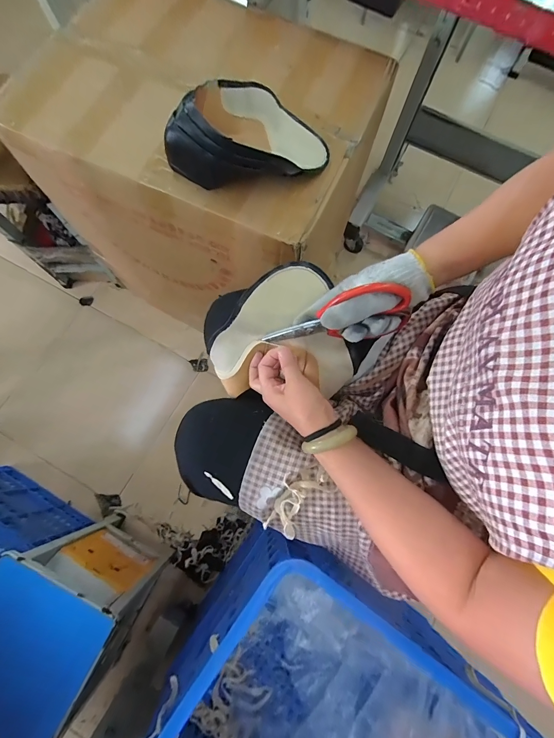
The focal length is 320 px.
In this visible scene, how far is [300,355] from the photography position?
0.43m

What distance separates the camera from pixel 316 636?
643mm

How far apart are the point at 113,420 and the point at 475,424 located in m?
1.01

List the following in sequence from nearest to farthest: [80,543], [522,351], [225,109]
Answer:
[522,351] < [225,109] < [80,543]

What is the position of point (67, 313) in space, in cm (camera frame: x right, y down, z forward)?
(-73.4, -19.6, 112.3)

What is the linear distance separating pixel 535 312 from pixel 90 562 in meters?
0.86

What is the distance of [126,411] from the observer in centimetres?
100.5

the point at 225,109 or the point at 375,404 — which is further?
the point at 225,109

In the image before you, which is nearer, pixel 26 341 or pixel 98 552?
pixel 98 552

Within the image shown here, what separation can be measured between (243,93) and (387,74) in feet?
1.07

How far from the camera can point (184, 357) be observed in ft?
3.59

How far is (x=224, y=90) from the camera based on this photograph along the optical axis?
51.0 cm

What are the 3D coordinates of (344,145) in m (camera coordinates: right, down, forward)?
(0.123, -0.407, 0.582)

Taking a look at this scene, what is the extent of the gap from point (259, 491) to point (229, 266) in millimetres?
462

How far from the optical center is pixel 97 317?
111.2 centimetres

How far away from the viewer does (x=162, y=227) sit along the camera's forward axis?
628mm

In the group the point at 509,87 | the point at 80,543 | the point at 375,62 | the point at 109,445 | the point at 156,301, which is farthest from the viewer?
the point at 509,87

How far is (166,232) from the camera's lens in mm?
638

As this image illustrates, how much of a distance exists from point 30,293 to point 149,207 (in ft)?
2.88

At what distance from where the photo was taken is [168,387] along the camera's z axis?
3.467 feet

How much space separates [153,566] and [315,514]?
1.950ft

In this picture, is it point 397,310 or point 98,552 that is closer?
point 397,310

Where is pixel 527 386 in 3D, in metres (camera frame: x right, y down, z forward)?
(0.158, 0.011, 0.202)
